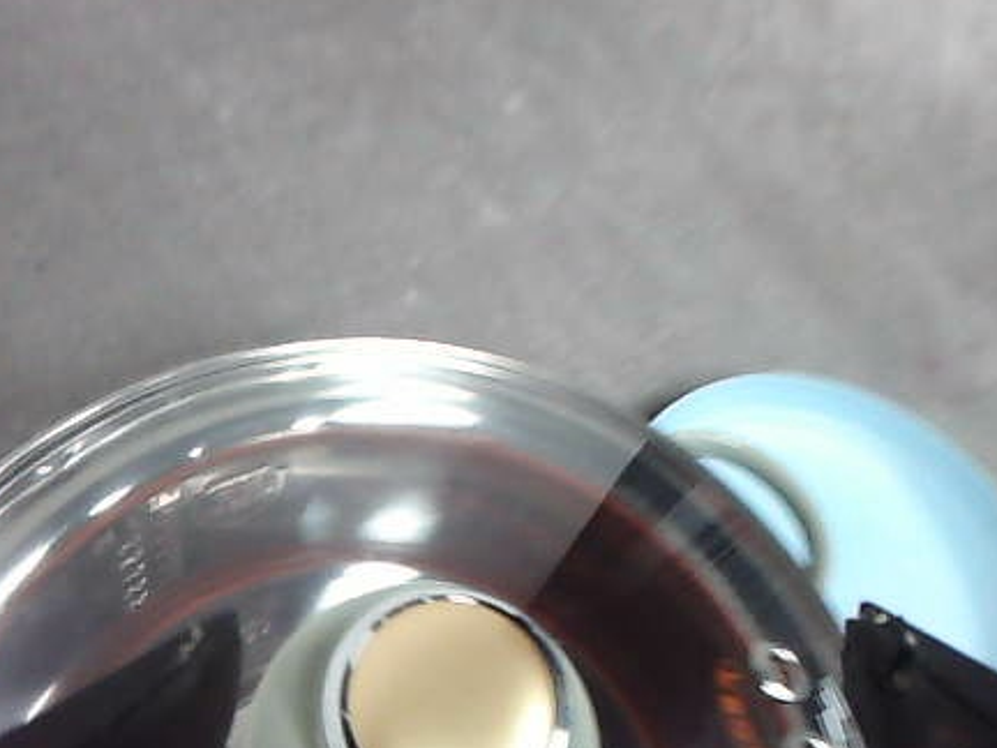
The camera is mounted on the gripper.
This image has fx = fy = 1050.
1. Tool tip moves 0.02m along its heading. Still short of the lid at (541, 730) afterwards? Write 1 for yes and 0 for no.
1
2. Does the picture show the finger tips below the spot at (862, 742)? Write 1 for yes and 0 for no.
0
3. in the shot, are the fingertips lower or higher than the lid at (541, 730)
higher
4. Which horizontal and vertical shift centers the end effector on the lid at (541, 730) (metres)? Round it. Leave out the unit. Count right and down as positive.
[0.00, 0.05]
